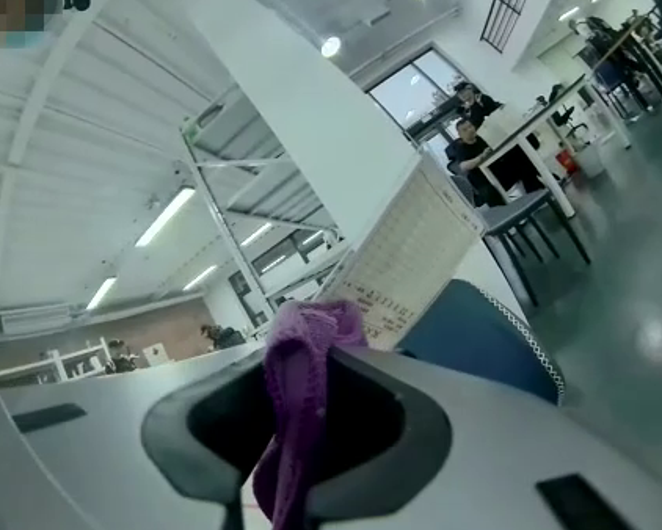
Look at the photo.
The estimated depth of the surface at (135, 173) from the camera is 1839 mm.
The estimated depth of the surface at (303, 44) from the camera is 494 mm.
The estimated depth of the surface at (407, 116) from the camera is 4884 mm.
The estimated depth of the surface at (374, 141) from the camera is 495 mm.
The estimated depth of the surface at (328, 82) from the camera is 497 mm.
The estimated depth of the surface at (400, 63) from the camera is 4559 mm.
